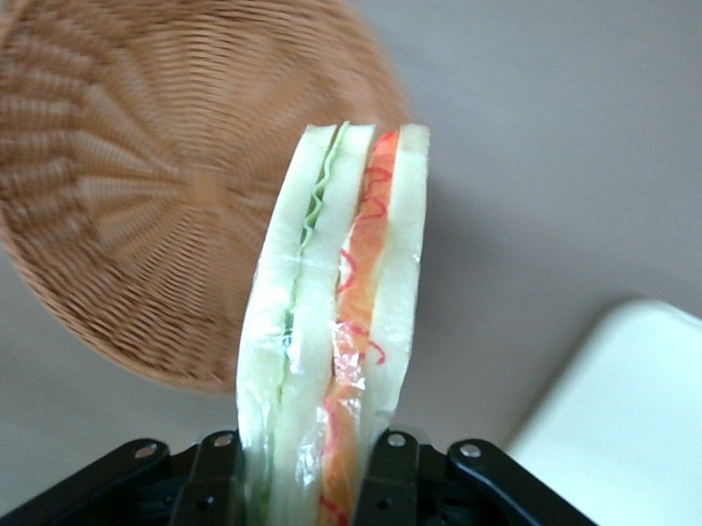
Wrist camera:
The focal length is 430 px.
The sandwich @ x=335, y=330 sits 0.12 metres from the camera.
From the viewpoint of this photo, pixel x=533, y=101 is 0.28 metres away.
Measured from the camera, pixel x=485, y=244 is 0.31 metres away.
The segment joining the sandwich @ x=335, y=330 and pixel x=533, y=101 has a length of 0.24 metres.
